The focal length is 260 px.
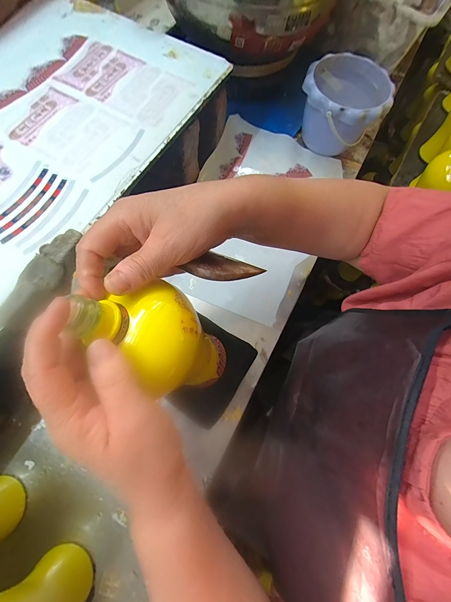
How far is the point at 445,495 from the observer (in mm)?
165

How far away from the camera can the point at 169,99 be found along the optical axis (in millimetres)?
392

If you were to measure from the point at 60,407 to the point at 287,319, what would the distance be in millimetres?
355

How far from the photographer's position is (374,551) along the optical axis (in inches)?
6.52

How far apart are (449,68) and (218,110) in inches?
39.40

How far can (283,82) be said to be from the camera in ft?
1.89

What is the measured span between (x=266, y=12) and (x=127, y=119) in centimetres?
27.6

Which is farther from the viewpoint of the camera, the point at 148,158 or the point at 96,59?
the point at 96,59

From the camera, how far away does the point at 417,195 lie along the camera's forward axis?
25.6 centimetres

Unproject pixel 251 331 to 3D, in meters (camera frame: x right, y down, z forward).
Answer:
(0.043, 0.050, 0.425)

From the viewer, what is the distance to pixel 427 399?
0.19m

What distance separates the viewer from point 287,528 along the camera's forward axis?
0.23 meters

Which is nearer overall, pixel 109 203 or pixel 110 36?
pixel 109 203

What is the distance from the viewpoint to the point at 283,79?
0.57 m

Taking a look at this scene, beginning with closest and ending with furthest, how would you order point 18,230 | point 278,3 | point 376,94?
point 18,230, point 278,3, point 376,94

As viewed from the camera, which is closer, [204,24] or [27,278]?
[27,278]

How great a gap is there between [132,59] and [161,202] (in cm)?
40.2

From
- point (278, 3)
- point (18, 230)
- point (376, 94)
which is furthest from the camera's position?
point (376, 94)

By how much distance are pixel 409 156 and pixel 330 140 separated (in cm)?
33.3

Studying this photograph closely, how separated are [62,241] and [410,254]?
35.5 cm

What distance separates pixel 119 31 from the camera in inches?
17.19

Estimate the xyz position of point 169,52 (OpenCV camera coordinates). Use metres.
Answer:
(-0.091, -0.406, 0.429)

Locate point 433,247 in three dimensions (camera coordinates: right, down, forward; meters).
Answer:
(0.181, -0.047, 0.229)
